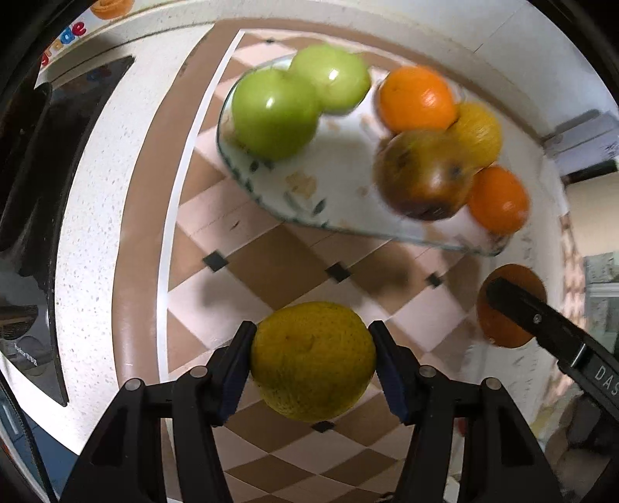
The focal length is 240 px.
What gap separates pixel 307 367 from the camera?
3.14 inches

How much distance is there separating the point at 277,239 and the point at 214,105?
0.133 metres

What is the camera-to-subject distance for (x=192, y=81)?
0.514 feet

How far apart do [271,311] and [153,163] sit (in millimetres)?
151

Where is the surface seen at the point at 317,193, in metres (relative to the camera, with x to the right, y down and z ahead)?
(0.005, -0.048, 0.160)

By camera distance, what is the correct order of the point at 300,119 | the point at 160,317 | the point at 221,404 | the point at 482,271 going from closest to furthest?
the point at 221,404 → the point at 300,119 → the point at 160,317 → the point at 482,271

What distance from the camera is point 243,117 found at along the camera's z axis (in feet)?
0.376

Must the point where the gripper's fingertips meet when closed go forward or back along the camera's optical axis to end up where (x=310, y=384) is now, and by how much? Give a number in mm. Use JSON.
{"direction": "back", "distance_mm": 52}

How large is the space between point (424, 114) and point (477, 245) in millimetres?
129

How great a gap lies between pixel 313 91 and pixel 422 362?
220 mm

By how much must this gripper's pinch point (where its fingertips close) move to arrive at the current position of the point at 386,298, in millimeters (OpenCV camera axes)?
(56, -8, 39)

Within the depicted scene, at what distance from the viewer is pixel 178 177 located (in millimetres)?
151

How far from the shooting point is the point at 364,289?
0.549ft

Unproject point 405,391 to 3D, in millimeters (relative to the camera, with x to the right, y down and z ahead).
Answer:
(31, 42, 65)

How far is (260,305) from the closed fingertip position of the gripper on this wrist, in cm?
4.2

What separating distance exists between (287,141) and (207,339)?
0.459ft

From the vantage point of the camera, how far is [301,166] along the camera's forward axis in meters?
0.158

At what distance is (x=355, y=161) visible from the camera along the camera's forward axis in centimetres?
16.6

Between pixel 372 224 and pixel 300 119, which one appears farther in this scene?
pixel 372 224

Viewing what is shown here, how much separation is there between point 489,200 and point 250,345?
0.192m

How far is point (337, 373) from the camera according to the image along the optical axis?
8.1cm

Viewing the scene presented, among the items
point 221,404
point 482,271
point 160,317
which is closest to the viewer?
point 221,404

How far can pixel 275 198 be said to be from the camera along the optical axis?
0.154m

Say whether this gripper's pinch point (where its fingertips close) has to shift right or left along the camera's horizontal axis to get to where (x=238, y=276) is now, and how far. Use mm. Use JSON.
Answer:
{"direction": "left", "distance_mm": 48}

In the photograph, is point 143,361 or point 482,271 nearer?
point 143,361

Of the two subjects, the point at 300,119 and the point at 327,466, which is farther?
the point at 327,466

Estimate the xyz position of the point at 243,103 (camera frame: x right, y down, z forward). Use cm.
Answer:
(-3.8, -9.0, 10.9)
